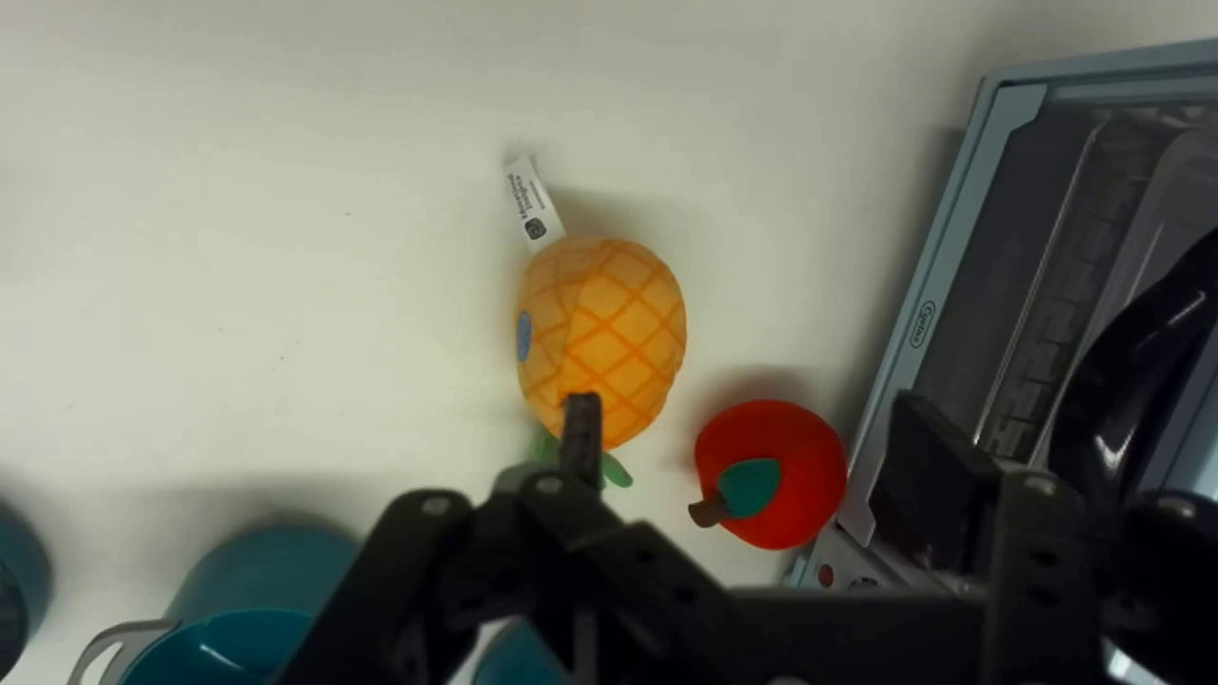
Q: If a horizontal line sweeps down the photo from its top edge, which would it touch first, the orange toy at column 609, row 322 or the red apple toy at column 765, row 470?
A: the orange toy
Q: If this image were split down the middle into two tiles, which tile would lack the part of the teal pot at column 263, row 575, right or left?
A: right
